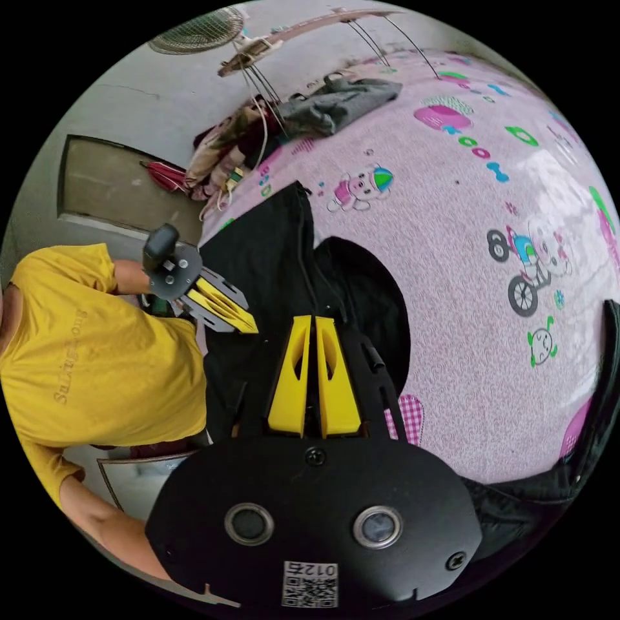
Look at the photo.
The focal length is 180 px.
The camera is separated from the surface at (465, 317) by 226 mm.
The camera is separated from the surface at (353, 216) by 351 mm.
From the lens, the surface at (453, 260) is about 241 mm away.
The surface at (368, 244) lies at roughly 329 mm from the camera.
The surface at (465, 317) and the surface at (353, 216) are 295 mm apart.
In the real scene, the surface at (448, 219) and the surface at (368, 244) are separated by 167 mm, point to point.
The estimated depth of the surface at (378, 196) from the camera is 322 mm.
